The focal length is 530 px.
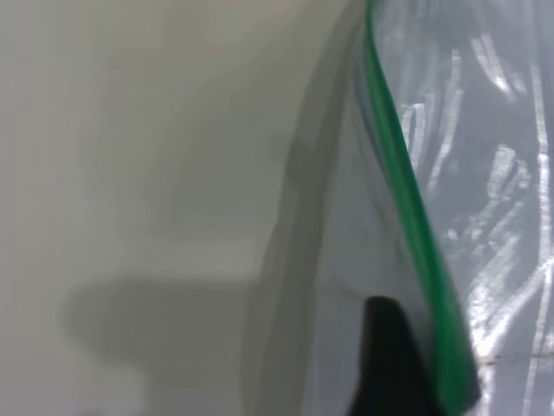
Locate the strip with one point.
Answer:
[407, 199]

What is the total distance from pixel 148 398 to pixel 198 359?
2.6 centimetres

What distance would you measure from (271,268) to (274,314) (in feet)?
0.068

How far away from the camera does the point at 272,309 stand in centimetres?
23.9

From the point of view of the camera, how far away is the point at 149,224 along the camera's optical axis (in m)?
0.234

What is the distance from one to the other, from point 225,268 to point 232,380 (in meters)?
0.048

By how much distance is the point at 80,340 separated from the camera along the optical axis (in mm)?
222

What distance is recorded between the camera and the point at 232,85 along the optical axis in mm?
257

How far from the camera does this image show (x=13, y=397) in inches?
8.41

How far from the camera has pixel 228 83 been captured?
0.841 feet

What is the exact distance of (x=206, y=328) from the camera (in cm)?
22.8

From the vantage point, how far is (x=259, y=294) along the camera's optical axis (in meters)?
0.238

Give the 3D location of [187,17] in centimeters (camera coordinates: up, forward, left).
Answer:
(9.5, 25.9, 4.6)

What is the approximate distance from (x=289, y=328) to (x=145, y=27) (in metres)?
0.156

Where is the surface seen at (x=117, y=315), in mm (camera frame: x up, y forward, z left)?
(-43, 225, 70)
